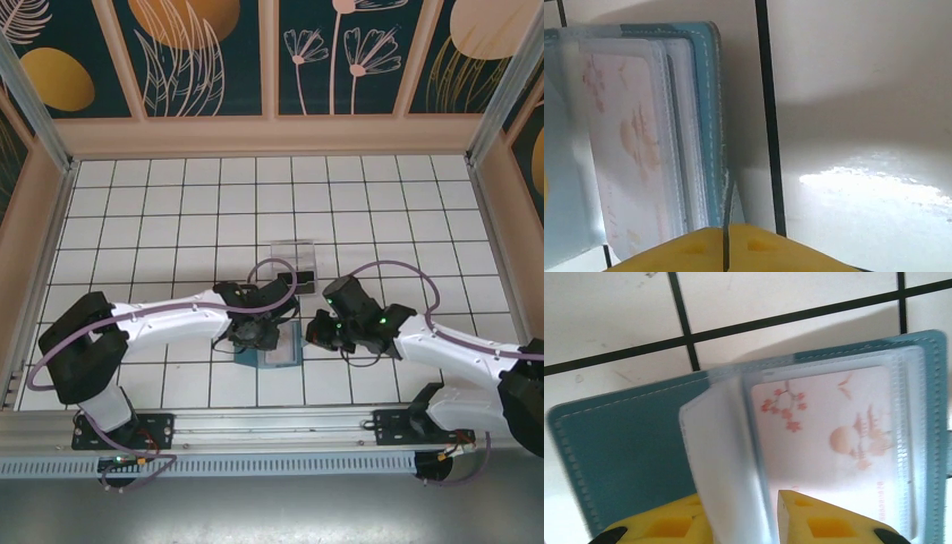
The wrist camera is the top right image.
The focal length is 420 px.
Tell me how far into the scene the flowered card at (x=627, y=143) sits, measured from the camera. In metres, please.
The camera is 0.148 meters from the flowered card at (x=627, y=143).
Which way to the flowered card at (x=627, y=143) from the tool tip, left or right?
The flowered card at (x=627, y=143)? left.
